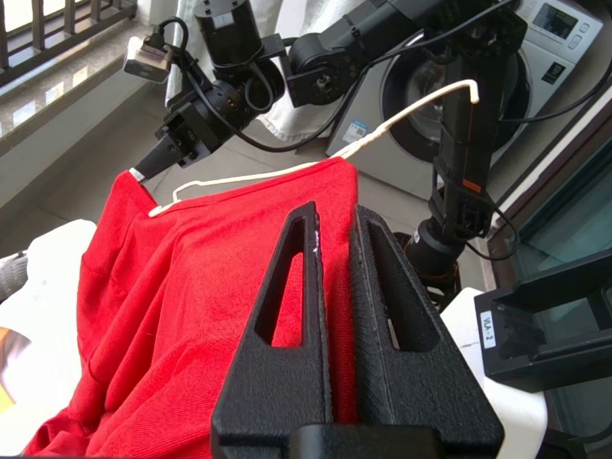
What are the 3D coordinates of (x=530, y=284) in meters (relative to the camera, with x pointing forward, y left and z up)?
(0.403, -0.204, -0.050)

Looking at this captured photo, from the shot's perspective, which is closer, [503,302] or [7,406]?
[503,302]

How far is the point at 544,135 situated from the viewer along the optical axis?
1.640 m

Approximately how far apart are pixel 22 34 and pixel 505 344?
3.934 ft

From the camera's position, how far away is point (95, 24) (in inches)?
48.62

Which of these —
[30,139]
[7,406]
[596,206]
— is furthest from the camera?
[596,206]

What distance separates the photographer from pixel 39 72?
3.566ft

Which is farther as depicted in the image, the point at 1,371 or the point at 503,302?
the point at 1,371

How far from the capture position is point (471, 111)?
1.703ft

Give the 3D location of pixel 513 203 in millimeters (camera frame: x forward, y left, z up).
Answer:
(1785, -831, 105)

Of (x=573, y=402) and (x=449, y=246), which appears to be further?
(x=573, y=402)

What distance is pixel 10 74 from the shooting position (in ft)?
3.154

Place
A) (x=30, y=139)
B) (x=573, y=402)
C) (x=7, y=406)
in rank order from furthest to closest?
(x=573, y=402) > (x=30, y=139) > (x=7, y=406)

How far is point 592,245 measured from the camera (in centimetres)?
158.9

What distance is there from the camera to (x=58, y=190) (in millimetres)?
1214

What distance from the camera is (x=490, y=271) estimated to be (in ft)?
5.477

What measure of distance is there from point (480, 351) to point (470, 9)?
33.2cm

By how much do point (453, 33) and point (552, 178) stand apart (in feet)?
4.642

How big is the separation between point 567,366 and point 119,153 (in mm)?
1376

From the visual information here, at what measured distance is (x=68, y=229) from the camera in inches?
27.35

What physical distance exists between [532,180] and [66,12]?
163.2 centimetres

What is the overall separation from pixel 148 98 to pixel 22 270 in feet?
3.811

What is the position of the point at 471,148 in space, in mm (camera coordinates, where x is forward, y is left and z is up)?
(560, -208, 103)
